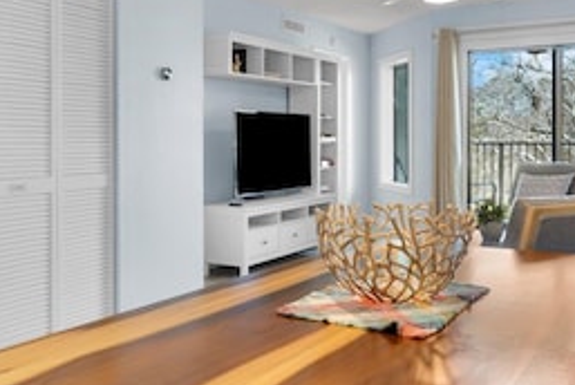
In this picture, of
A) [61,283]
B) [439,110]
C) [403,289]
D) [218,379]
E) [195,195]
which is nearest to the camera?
[218,379]

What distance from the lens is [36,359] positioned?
1.14 m

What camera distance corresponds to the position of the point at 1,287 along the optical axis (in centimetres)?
329

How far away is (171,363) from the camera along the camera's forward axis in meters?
1.09

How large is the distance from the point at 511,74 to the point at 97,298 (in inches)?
186

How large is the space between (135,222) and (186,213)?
0.45m

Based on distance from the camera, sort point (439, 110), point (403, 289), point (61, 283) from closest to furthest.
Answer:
1. point (403, 289)
2. point (61, 283)
3. point (439, 110)

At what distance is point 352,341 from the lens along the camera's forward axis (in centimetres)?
119

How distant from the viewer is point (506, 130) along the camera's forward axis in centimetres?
682

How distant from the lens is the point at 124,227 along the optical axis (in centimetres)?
386

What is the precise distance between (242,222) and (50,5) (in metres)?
2.40

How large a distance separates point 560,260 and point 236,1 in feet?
14.5

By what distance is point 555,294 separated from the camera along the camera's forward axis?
1.50m

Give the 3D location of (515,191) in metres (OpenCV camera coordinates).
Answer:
(1.93, -0.02, 5.67)

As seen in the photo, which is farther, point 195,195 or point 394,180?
point 394,180

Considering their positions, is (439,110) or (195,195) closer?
(195,195)

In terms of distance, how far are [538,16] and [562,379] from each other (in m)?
5.94

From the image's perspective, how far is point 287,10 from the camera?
20.7 feet

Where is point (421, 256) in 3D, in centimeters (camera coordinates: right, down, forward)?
(27, 12, 136)

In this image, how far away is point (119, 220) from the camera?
12.6 ft

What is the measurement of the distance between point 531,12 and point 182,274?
4180mm

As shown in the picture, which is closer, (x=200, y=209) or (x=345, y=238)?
(x=345, y=238)

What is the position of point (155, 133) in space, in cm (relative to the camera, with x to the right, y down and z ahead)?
(-78, -36, 404)
